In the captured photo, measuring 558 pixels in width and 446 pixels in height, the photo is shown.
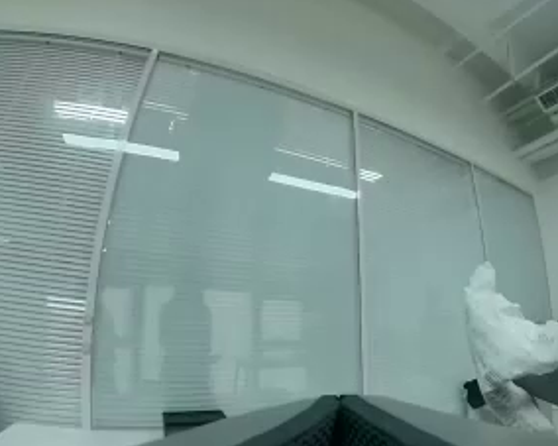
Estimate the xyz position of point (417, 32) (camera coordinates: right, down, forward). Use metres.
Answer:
(1.142, -1.711, 2.219)

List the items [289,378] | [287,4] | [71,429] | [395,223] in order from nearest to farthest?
1. [71,429]
2. [289,378]
3. [395,223]
4. [287,4]

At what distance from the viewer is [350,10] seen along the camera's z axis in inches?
77.83

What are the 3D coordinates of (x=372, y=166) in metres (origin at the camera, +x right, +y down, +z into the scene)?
(0.502, -0.320, 1.561)

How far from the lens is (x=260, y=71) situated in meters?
1.449

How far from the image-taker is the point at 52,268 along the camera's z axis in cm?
91.3

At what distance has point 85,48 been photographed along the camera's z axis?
118.4 centimetres

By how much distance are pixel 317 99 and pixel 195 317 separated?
48.94 inches

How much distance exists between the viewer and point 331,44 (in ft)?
5.743

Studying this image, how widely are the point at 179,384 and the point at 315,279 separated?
26.36 inches

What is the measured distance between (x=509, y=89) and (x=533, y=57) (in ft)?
1.464

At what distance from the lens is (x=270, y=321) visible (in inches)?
44.03

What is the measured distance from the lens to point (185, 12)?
141.0 centimetres

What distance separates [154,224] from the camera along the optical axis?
3.561 ft

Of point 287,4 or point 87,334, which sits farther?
point 287,4

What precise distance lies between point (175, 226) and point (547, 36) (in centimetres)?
319.7

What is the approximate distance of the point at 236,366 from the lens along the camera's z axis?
1.024 meters

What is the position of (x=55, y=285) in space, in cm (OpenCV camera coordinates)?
(-76.3, 19.2, 90.0)

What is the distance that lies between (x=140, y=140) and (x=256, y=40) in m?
0.859

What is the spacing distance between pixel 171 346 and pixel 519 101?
371.9 centimetres

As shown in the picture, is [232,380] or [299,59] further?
[299,59]

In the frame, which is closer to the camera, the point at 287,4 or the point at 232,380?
the point at 232,380

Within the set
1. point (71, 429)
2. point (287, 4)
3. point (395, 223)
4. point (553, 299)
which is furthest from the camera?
point (553, 299)
